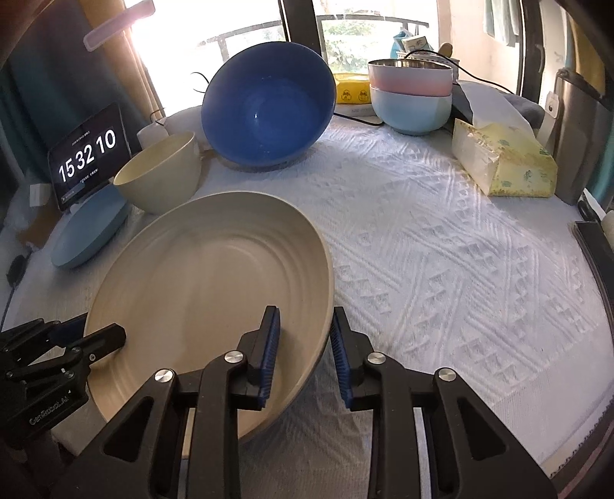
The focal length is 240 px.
Q: I want to know how far point <250, 335> is from the camera.
[1] 17.5 centimetres
[2] 2.8 centimetres
[3] 5.1 centimetres
[4] 9.5 centimetres
A: [4] 9.5 centimetres
Q: What's the camera's distance to point <186, 321>?
[1] 95.8 centimetres
[2] 27.3 centimetres
[3] 14.5 centimetres
[4] 51.1 centimetres
A: [3] 14.5 centimetres
Q: At what distance from the camera does point <463, 157> appear?
[1] 10.5 centimetres
[2] 20.5 centimetres
A: [2] 20.5 centimetres
